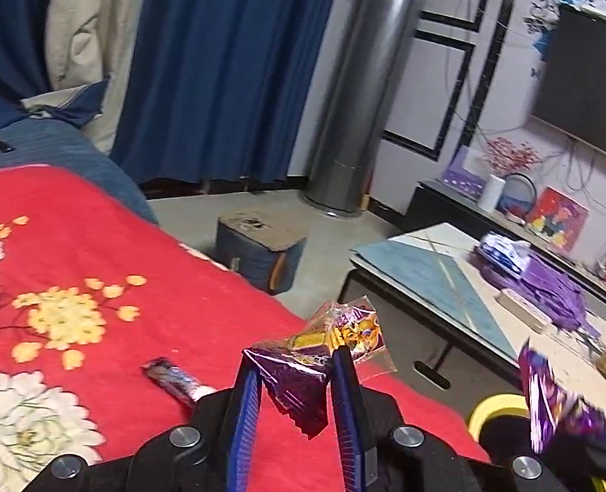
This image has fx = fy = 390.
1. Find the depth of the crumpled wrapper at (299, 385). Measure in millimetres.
115 mm
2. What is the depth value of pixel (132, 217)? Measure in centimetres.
46.4 cm
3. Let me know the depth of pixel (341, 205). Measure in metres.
2.507 m
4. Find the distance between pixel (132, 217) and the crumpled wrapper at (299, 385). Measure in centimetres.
41.8 cm
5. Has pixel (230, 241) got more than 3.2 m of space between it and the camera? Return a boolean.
False
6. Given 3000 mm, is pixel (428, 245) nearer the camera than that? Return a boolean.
True
